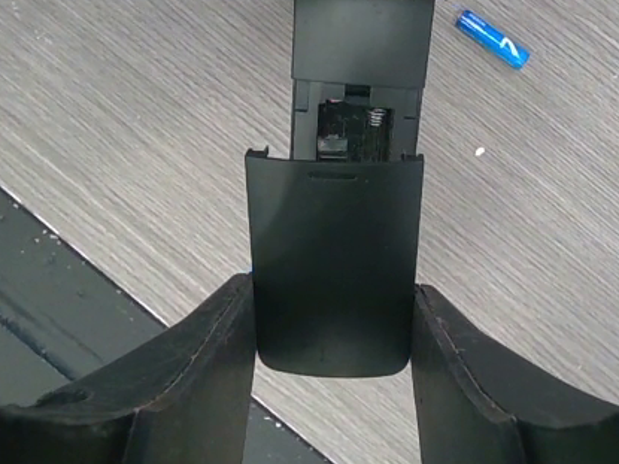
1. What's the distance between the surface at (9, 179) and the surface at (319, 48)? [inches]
Around 10.1 in, point to point.
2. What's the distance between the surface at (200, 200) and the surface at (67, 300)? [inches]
Around 3.8 in, point to point.
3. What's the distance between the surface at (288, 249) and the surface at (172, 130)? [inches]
Around 8.8 in, point to point.
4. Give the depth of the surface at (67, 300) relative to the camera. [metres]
I'd say 0.346 m.
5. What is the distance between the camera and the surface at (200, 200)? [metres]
It's 0.334 m away.
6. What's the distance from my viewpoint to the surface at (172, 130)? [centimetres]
Roughly 33.2 cm from the viewpoint.
